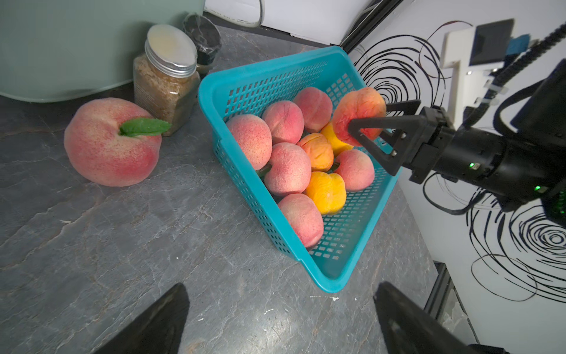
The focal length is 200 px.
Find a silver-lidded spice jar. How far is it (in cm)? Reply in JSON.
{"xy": [166, 75], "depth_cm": 18.6}
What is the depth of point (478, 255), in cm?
55.2
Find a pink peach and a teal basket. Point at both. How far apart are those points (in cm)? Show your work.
Pink peach: pixel (356, 171), depth ≈ 33.9 cm
Teal basket: pixel (240, 90), depth ≈ 24.7 cm
Gap in the image plane ≈ 20.2 cm
Depth gap = 33.9 − 24.7 = 9.2 cm
Distance = √(gap in the image plane² + depth gap²) = √(20.2² + 9.2²) = 22.2 cm
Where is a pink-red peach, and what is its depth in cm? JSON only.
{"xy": [115, 160], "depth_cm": 17.3}
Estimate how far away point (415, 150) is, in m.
0.215
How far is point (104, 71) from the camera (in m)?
0.205
